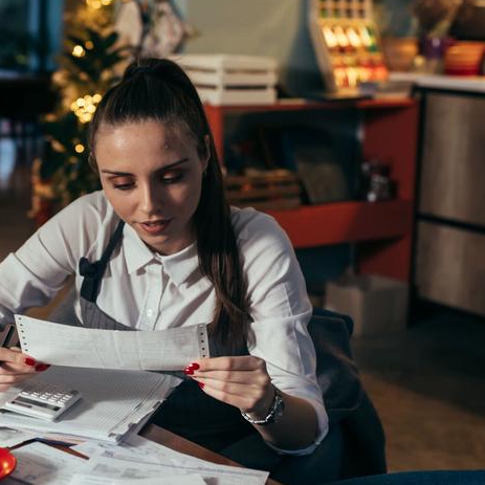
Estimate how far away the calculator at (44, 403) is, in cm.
159.0
